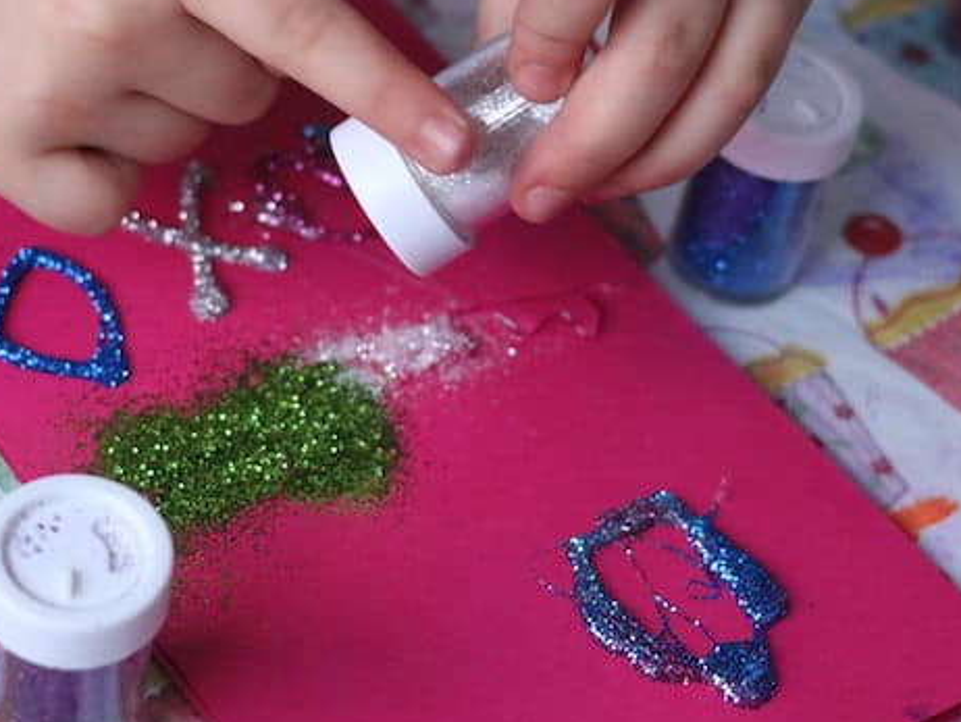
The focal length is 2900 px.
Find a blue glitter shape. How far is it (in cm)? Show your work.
Position in the image: (662, 643)
Edge pixels: (589, 531), (774, 677)
Apparent size = sqrt((774 - 589)^2 + (677 - 531)^2) = 236 px
Physical size: about 4.0 cm
Distance from the camera = focal length * physical size / apparent size = 2900 * 4.0 / 236 = 49.2 cm
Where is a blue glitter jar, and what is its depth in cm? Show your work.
Position in the image: (768, 184)
Edge pixels: (710, 292), (835, 67)
Apparent size = sqrt((835 - 710)^2 + (292 - 67)^2) = 257 px
Physical size: about 4.9 cm
Distance from the camera = focal length * physical size / apparent size = 2900 * 4.9 / 257 = 55.3 cm
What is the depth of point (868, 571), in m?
0.519
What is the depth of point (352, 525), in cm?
50.0
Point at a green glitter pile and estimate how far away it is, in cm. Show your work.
Position in the image: (254, 446)
Edge pixels: (96, 469), (392, 425)
Apparent size = sqrt((392 - 96)^2 + (469 - 425)^2) = 299 px
Physical size: about 5.2 cm
Distance from the camera = focal length * physical size / apparent size = 2900 * 5.2 / 299 = 50.4 cm
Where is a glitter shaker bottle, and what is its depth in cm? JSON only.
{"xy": [67, 625], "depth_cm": 43.3}
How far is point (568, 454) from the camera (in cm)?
52.1
